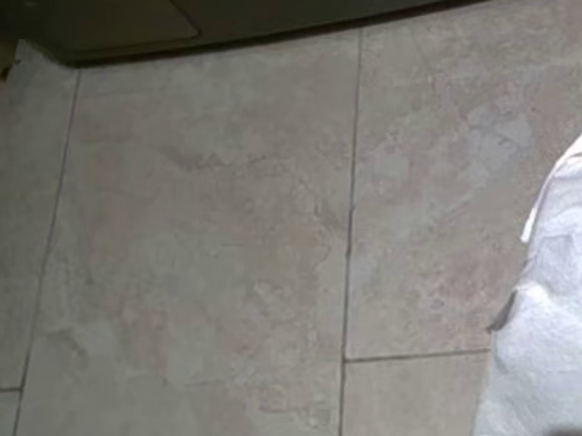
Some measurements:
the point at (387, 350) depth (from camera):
91cm
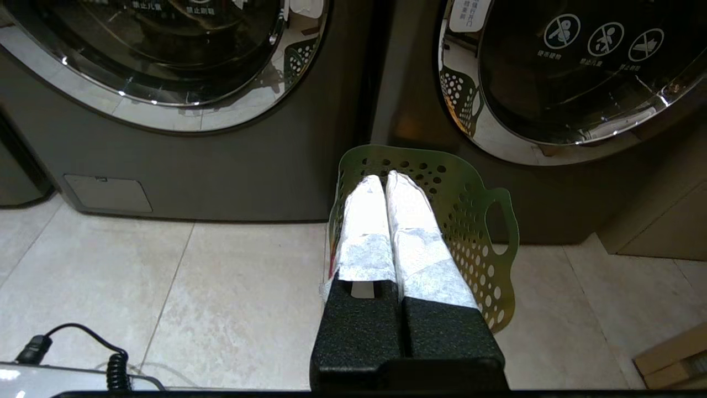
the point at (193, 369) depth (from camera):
69cm
